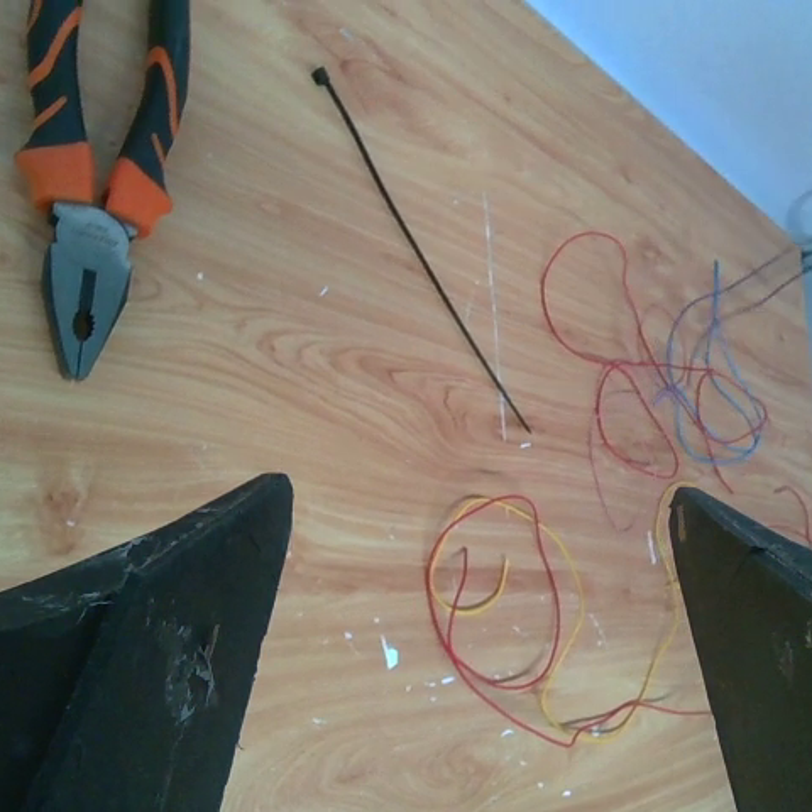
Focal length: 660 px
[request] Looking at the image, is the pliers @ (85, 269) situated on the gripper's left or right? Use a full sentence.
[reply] For alignment with the pliers, the direction of travel is left.
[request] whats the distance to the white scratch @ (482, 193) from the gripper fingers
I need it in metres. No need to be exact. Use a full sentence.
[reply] The gap from the gripper tips to the white scratch @ (482, 193) is around 0.34 metres.
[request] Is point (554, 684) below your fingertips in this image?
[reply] Yes.
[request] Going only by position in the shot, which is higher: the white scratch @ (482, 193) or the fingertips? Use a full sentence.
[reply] The white scratch @ (482, 193) is higher in the shot.
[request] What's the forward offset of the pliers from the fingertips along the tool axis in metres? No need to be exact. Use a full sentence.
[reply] Along the gripper's pointing direction, the pliers lie ahead of the fingertips by 0.12 metres.
